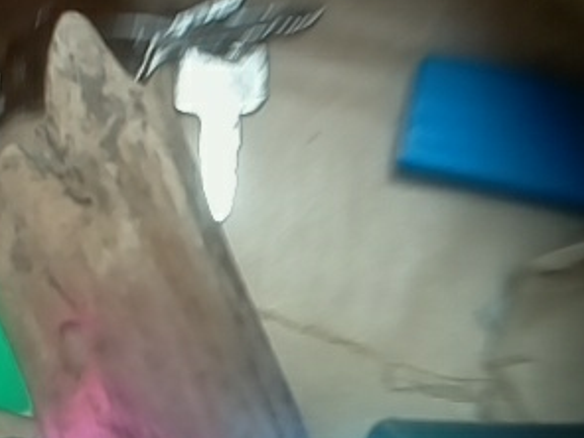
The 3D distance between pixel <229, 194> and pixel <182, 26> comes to 5.6 cm.
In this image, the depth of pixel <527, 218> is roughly 20.5 cm.
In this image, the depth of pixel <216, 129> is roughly 20.1 cm.
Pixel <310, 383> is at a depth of 19.1 cm.
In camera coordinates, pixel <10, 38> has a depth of 19.7 cm.
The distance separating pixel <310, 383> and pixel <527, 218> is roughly 8.1 cm.
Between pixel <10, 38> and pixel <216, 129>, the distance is 7.2 cm.
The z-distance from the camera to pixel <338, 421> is 18.9 cm.
